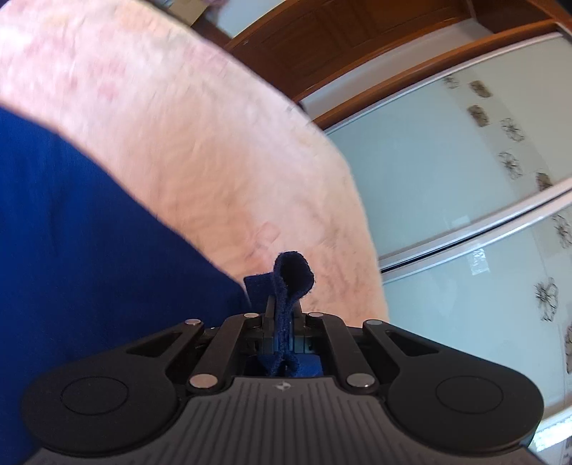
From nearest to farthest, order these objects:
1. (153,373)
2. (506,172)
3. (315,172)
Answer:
(153,373), (315,172), (506,172)

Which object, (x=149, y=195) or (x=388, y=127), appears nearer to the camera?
(x=149, y=195)

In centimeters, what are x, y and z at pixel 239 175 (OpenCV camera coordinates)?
(-5.3, -7.4, 31.8)

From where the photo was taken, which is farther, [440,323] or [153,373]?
[440,323]

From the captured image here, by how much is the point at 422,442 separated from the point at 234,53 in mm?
2271

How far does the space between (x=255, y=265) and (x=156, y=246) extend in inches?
4.83

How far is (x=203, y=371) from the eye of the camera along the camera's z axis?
2.45 inches

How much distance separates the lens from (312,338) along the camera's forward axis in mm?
99

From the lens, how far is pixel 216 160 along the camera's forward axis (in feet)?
0.956

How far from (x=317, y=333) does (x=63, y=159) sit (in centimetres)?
19.7

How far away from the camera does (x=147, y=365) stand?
2.39 inches

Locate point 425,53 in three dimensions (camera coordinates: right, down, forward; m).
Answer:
(1.180, -1.512, 1.588)

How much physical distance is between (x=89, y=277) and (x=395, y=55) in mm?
2493

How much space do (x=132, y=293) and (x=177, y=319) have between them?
40 millimetres

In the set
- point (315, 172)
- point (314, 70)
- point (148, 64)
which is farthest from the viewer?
point (314, 70)

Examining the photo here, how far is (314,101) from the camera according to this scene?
2219 millimetres

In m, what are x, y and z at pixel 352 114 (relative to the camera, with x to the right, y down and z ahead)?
(0.349, -0.610, 1.217)

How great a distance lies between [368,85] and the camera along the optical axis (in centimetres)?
191.0

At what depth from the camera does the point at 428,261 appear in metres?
0.842

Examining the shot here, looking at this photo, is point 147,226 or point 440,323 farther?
point 440,323

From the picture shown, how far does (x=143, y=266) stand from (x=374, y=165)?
1.089m

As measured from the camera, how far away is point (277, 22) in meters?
1.512

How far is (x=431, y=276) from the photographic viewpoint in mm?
831
